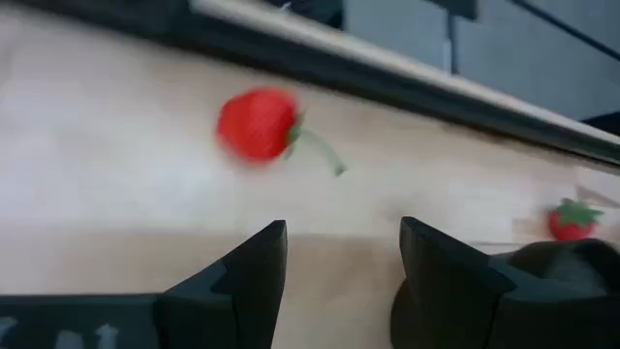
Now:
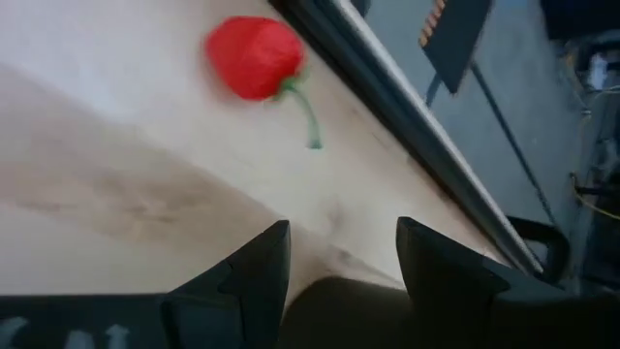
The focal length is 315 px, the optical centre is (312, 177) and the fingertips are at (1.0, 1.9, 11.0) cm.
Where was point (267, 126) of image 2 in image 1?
[293, 171]
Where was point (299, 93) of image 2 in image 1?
[307, 132]
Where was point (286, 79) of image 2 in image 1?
[290, 131]
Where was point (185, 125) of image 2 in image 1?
[229, 203]
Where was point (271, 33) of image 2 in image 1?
[261, 102]
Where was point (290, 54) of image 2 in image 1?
[283, 110]
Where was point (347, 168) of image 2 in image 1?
[383, 168]
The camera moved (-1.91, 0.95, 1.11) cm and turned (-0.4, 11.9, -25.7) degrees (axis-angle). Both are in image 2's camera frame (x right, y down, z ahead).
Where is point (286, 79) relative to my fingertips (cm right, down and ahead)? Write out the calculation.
In image 1: (290, 131)
Lens distortion: small
Corrected for the turn = (290, 131) rotated by (0.4, -11.9, 25.7) degrees = (248, 108)
Parallax in x = 248 - 286 = -38 px
Pixels from centre = 248 - 312 = -64 px
Depth = (focal length * move right - pixels from centre * move ahead) / parallax = (315 * (-1.91) - (-64) * 1.11) / (-38) = (-601.65 - (-71.04)) / (-38) = -530.61 / (-38) = 14.0 cm
Right of the camera = (x - centre x) * depth / focal length = (286 - 312) * 14.0 / 315 = -1.2 cm
Down from the camera = (y - centre y) * depth / focal length = (79 - 177) * 14.0 / 315 = -4.4 cm
From the fingertips = (right, down, depth) - fingertips = (-1.2, -4.4, 14.0) - (1.0, 1.9, 11.0) = (-2.2, -6.3, 3.0) cm
Between the fingers? no
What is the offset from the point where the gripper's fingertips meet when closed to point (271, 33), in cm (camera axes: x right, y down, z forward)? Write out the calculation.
In image 1: (261, 102)
Lens distortion: small
Corrected for the turn = (261, 102) rotated by (0.4, -11.9, 25.7) degrees = (234, 66)
Parallax in x = 234 - 271 = -37 px
Pixels from centre = 234 - 312 = -78 px
Depth = (focal length * move right - pixels from centre * move ahead) / parallax = (315 * (-1.91) - (-78) * 1.11) / (-37) = (-601.65 - (-86.58)) / (-37) = -515.07 / (-37) = 13.9 cm
Right of the camera = (x - centre x) * depth / focal length = (271 - 312) * 13.9 / 315 = -1.8 cm
Down from the camera = (y - centre y) * depth / focal length = (33 - 177) * 13.9 / 315 = -6.4 cm
From the fingertips = (right, down, depth) - fingertips = (-1.8, -6.4, 13.9) - (1.0, 1.9, 11.0) = (-2.8, -8.3, 2.9) cm
Between the fingers? no
